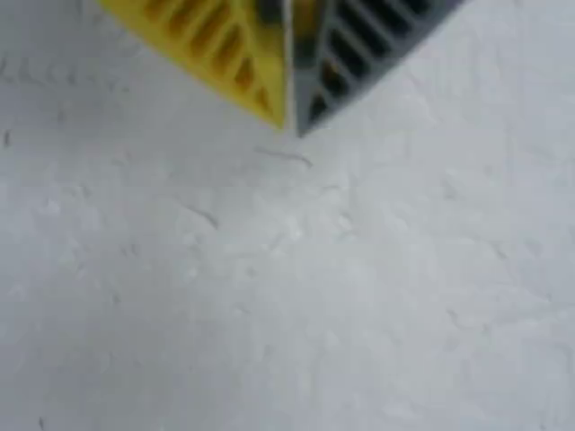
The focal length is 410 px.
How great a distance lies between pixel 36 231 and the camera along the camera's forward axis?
15.0 cm

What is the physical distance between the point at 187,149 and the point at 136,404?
0.311 feet

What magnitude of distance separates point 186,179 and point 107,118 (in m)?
0.035

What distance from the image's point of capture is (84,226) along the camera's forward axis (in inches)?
5.92

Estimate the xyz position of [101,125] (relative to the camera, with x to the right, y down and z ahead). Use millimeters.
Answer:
(-63, -31, 147)

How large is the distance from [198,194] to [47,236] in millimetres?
57

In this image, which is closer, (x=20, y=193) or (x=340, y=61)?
(x=340, y=61)

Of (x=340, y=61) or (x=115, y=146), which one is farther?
(x=115, y=146)

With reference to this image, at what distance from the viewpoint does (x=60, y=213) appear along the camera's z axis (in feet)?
0.490

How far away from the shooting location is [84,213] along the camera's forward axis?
0.492ft

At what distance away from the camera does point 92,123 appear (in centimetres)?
14.7

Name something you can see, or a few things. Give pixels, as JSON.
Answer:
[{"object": "white sheet", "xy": [270, 315]}]

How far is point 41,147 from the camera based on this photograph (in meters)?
0.147

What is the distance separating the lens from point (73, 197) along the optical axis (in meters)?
0.149

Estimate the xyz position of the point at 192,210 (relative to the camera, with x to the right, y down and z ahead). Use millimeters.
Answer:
(-32, 0, 153)

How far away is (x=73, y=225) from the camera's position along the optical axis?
15.0cm

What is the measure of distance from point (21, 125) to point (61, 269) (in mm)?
54
